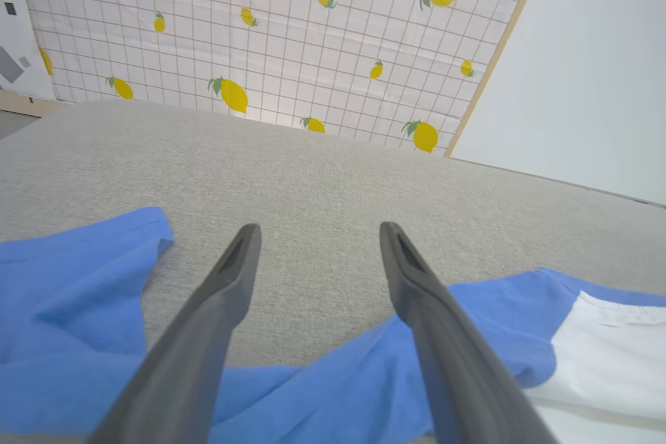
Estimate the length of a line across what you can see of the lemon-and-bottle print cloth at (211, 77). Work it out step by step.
Actual size ≈ 123.2 cm
Edges: (52, 77), (482, 77)
Size in pixels = 482 - 52 = 430 px
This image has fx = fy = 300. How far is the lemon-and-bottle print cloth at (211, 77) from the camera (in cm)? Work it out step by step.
Distance from the camera = focal length * actual size / size in pixels = 300 * 123.2 / 430 = 86.0 cm
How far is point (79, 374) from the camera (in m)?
0.129
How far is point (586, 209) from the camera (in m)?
0.374
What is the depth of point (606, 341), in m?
0.208
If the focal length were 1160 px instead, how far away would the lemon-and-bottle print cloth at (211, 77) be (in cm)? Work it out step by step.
Distance from the camera = focal length * actual size / size in pixels = 1160 * 123.2 / 430 = 332.4 cm
